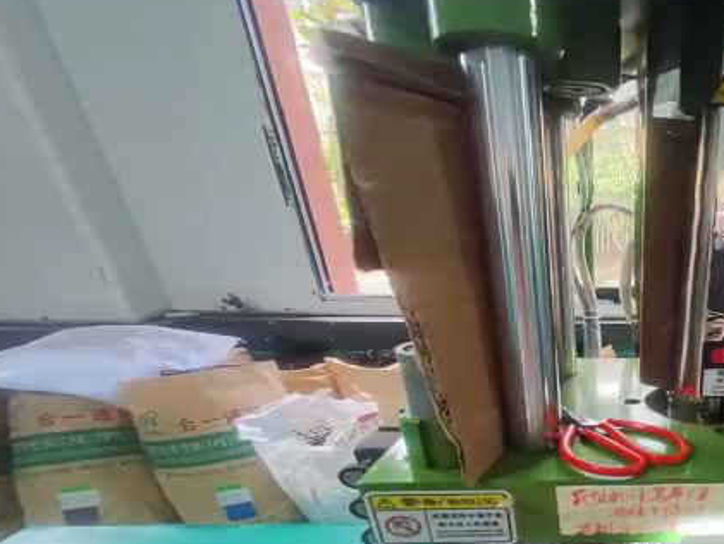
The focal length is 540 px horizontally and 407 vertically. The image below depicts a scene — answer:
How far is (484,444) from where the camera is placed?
305 millimetres

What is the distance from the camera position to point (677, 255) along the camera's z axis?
0.374 meters

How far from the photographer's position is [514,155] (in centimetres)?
29.0

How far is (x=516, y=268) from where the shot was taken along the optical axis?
0.981ft

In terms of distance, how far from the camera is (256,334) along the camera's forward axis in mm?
2300

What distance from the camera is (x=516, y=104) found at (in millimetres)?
285

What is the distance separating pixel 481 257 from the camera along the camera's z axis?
12.16 inches

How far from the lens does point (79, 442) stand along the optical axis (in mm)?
1937
